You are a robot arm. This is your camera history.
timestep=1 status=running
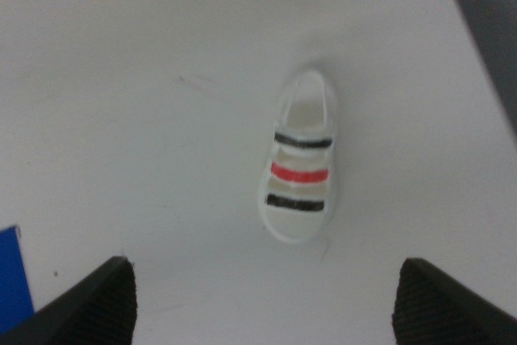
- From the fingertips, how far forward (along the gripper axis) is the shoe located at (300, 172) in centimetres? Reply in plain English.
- 17.8 centimeters forward.
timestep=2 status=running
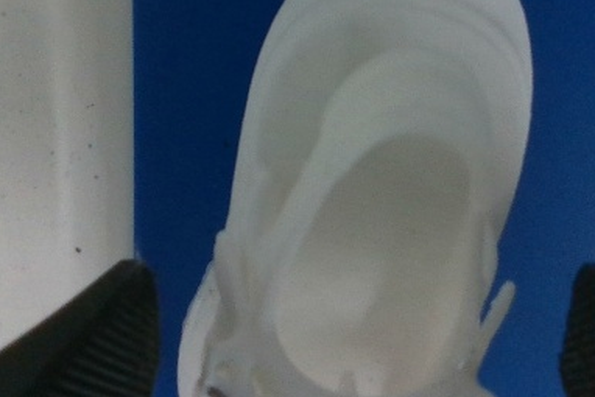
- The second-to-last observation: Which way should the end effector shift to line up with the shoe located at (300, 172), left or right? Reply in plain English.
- Easy: right.
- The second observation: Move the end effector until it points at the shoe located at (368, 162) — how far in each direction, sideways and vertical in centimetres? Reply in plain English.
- The move is 0.3 centimeters to the right and 2.1 centimeters up.
